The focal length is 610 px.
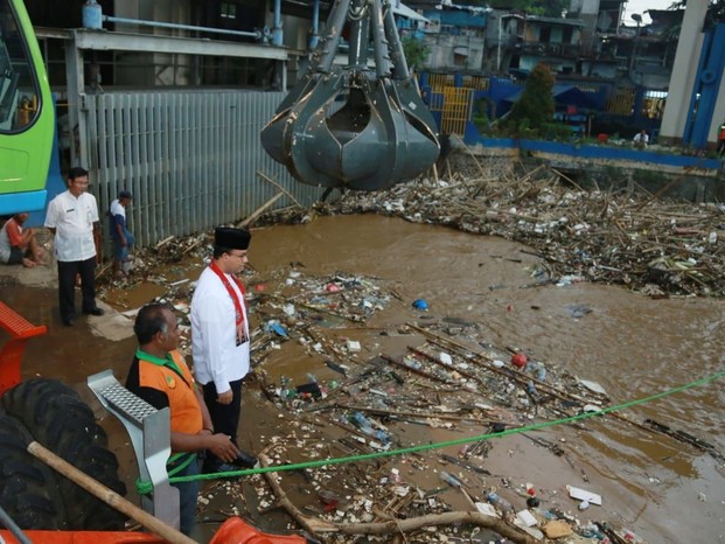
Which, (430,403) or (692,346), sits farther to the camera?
(692,346)

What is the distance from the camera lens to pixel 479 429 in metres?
5.91

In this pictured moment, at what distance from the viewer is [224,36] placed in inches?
649

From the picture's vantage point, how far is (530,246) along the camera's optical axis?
12.7 meters

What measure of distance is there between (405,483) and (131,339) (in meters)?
3.67

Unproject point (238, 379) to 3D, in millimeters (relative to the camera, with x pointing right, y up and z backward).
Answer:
(-854, -745, -4228)

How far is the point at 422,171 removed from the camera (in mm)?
4040

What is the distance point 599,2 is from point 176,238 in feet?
131

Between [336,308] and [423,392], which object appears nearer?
[423,392]

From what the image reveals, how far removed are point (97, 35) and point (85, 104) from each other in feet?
3.31

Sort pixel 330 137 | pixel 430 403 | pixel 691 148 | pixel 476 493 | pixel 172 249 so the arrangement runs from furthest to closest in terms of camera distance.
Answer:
pixel 691 148 > pixel 172 249 > pixel 430 403 > pixel 476 493 > pixel 330 137

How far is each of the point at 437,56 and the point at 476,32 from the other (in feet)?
12.3

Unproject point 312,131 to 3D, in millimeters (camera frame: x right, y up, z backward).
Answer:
(-307, 859, -3748)

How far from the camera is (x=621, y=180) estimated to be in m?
19.0

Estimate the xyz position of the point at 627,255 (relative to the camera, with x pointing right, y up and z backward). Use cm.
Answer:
(498, 32, -1160)

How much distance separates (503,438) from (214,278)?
133 inches

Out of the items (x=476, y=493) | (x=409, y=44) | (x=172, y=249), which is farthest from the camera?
(x=409, y=44)

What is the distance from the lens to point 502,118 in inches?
888

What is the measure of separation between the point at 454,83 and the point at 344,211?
43.5 ft

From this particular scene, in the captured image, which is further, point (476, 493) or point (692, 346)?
point (692, 346)

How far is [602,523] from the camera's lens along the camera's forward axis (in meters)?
4.74

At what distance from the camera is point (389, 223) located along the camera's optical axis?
14.0 m

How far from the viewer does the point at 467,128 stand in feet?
65.5
